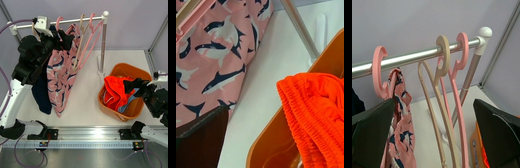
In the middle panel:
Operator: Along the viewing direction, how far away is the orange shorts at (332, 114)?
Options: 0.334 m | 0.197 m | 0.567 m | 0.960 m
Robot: 0.334 m
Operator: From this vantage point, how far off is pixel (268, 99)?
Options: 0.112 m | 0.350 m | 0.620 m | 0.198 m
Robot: 0.620 m
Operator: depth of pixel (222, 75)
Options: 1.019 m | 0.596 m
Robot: 0.596 m
